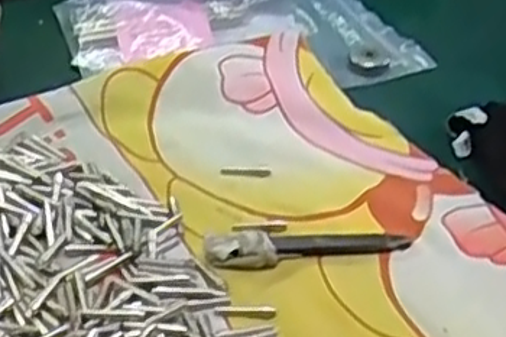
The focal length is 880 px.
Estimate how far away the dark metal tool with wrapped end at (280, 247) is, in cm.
44.7
